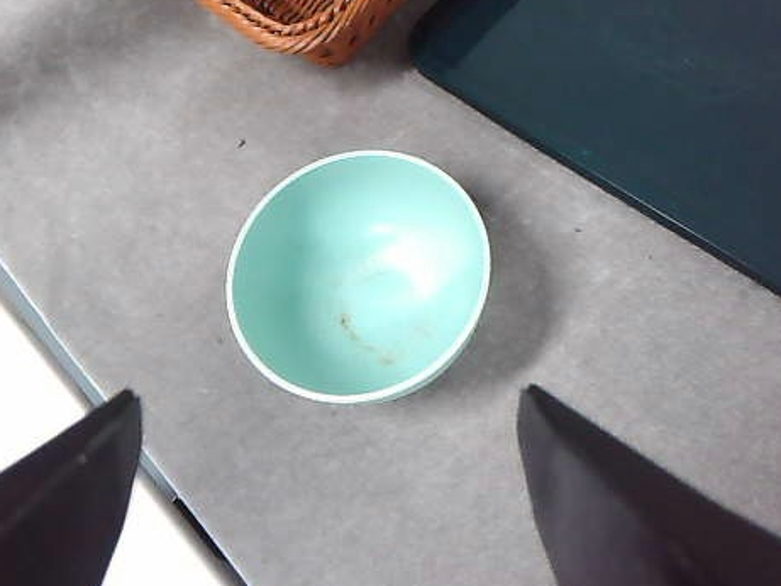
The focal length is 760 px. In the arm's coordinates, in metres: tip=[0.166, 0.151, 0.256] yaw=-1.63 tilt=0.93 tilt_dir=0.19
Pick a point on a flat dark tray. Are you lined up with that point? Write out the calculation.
Flat dark tray: at (654, 63)
Going straight down, the gripper lands at: (501, 572)
Gap right in the picture ≈ 0.104 m
Gap up in the picture ≈ 0.238 m
Picture right, in the arm's axes = (cos(yaw), sin(yaw)) = (cos(-1.63), sin(-1.63)) = (-0.059, -0.998)
Picture up, in the arm's axes = (-sin(yaw), cos(yaw)) = (0.998, -0.059)
Move = gap right × picture right + gap up × picture up = 0.104 × (-0.059, -0.998) + 0.238 × (0.998, -0.059) = (0.231, -0.118) m
New position = tip + move = (0.166, 0.151) + (0.231, -0.118) = (0.397, 0.033) m
Length of the move = √(0.231² + (-0.118)²) = 0.259 m
Lined up (within 0.02 m)? 0.259 ≥ 0.02, so no
